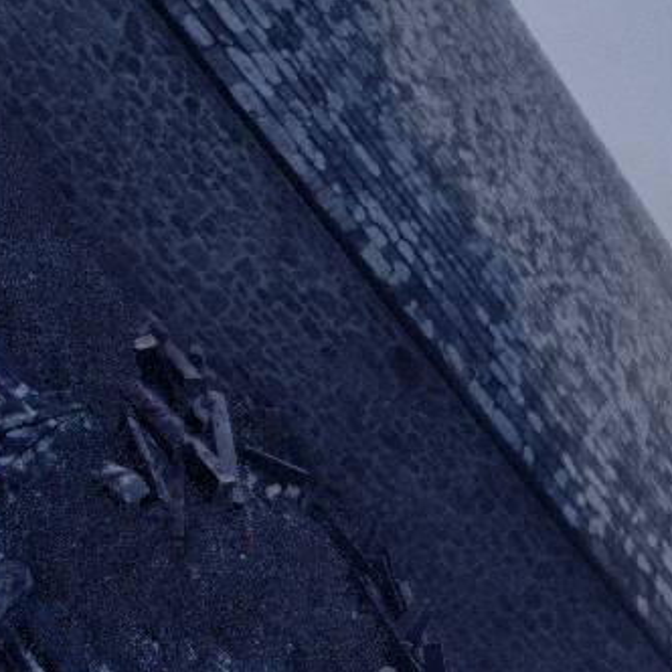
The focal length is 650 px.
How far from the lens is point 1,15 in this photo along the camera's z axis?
815cm

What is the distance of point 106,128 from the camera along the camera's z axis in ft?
27.7

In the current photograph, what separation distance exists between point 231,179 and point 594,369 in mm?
7106

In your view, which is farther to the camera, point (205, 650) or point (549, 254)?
point (549, 254)

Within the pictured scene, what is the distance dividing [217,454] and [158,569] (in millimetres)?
2029

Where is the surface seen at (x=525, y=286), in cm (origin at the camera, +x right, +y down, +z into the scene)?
(329, -87, 1076)

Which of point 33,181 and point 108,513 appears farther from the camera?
point 33,181

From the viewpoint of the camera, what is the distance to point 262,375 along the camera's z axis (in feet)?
30.2

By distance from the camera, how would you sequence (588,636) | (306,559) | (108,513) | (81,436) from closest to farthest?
(108,513), (81,436), (306,559), (588,636)

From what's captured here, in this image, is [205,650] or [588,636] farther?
[588,636]

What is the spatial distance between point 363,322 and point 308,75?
3.62 meters

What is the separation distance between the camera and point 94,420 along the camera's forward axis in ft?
20.2

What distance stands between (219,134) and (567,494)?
7234 mm

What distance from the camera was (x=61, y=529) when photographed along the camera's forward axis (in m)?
4.57

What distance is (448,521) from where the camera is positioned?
9.73 m

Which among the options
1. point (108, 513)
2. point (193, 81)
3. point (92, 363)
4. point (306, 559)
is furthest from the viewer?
point (193, 81)

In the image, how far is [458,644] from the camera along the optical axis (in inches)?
401

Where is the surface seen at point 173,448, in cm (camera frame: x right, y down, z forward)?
(-139, 96, 615)

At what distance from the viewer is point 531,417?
9.79 meters

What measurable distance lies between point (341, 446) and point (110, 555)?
207 inches

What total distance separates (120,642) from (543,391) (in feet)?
24.3

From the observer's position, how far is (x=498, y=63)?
12828 mm

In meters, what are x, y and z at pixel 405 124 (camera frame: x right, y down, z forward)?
(1.16, -3.44, 10.11)
